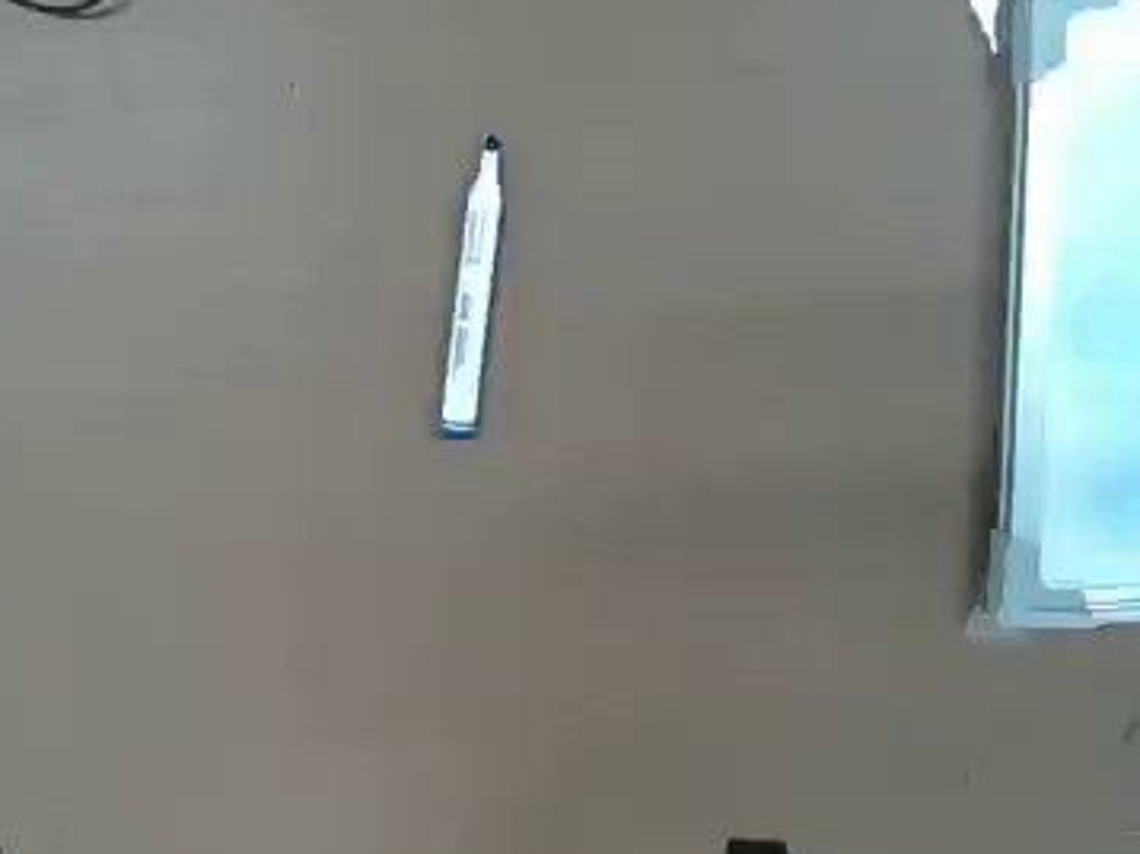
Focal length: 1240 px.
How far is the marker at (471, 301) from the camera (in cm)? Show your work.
True size ≈ 13.7 cm
Edges: (457, 438), (490, 137)
Apparent size = √((490 - 457)² + (438 - 137)²) = 303 px
Distance = focal length × true size / apparent size = 1240 × 13.7 / 303 = 56.1 cm
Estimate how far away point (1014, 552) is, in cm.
58.1
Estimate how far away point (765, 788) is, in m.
0.616
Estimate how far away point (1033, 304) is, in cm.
56.2
